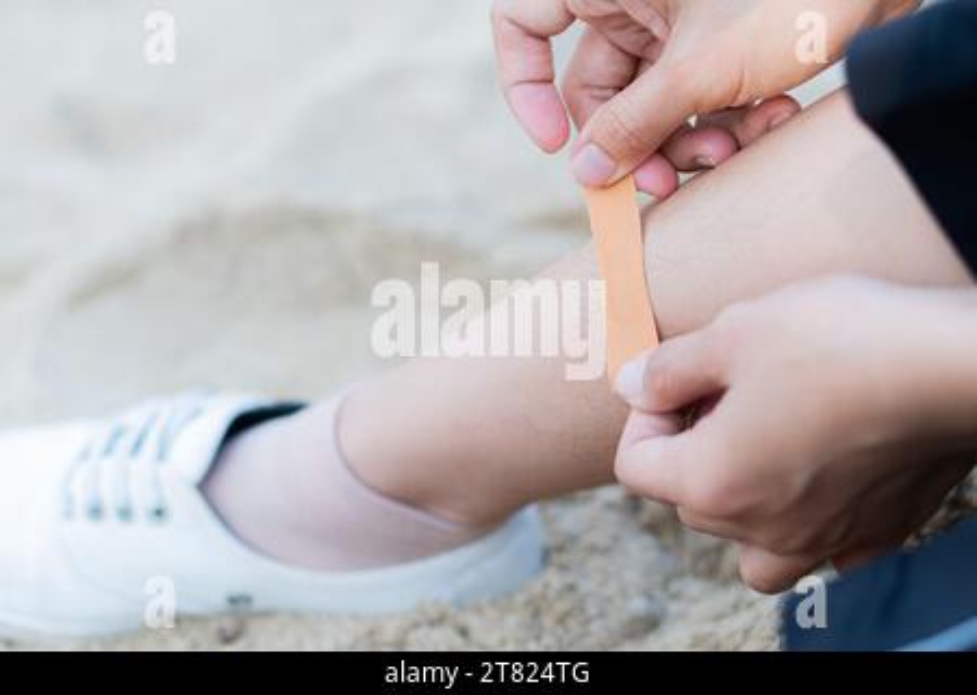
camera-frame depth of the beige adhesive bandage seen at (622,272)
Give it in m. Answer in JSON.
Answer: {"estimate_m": 0.702}
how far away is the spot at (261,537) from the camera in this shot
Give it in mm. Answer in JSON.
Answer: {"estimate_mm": 826}
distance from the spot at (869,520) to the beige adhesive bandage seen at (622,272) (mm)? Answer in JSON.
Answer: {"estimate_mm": 122}
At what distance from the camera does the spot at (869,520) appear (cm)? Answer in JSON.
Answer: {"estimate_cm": 64.0}
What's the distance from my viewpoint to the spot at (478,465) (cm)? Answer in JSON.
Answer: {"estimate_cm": 76.0}
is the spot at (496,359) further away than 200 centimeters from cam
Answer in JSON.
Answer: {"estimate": false}
